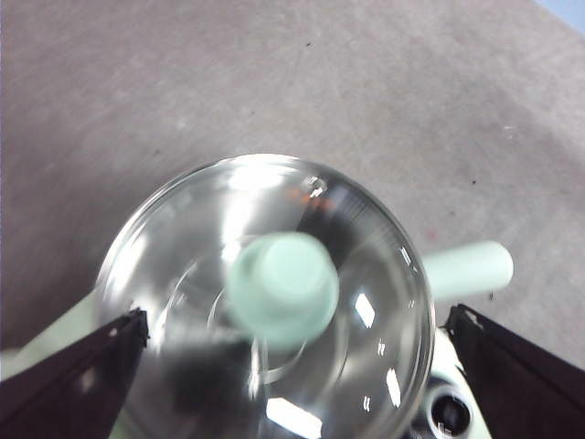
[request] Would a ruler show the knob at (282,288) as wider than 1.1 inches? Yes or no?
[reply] Yes.
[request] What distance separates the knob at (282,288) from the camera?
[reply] ~6.2 inches.
